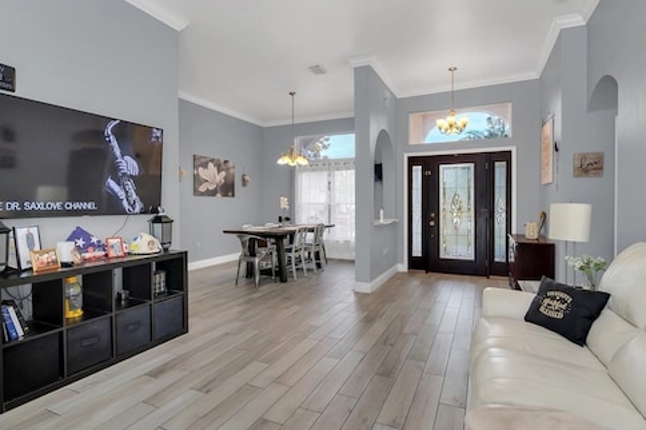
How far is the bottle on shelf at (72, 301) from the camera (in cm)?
268.2
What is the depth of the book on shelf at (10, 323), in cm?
222.5
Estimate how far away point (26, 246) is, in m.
2.514
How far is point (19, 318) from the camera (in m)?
2.309
